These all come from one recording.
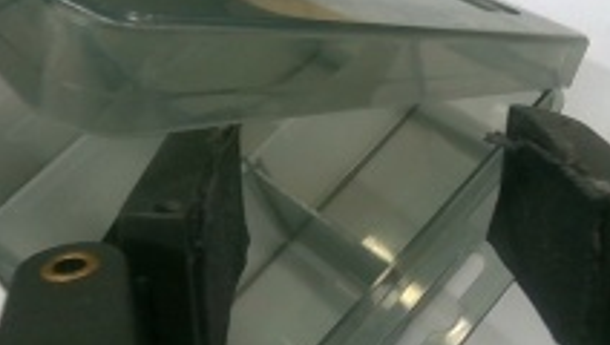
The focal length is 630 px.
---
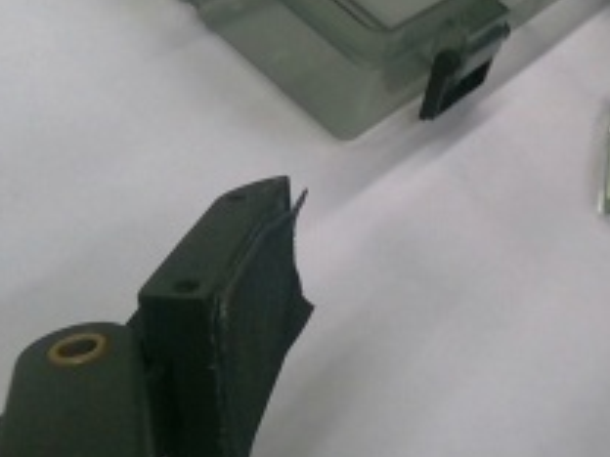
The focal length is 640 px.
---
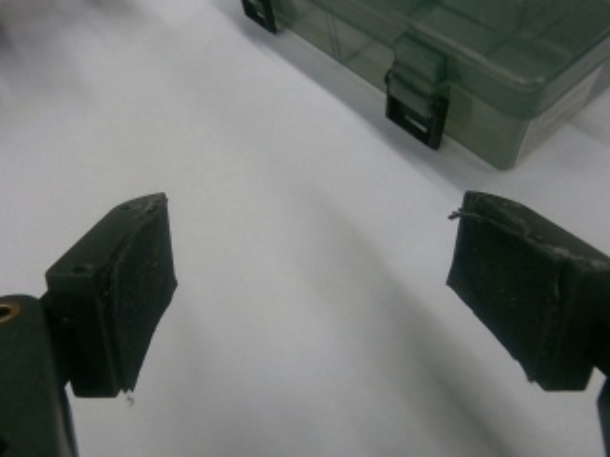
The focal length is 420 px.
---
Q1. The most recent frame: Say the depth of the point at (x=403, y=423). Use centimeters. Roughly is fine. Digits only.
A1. 13

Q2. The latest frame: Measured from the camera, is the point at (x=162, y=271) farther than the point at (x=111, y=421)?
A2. No

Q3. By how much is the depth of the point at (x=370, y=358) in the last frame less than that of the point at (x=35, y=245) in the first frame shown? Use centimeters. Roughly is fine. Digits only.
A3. 5

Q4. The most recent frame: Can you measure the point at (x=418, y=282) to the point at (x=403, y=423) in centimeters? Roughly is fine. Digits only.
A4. 5

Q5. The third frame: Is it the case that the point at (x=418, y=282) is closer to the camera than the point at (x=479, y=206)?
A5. No

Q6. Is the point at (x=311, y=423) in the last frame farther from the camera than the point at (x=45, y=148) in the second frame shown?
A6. No

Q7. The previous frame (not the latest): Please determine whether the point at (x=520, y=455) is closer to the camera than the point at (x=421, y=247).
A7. Yes

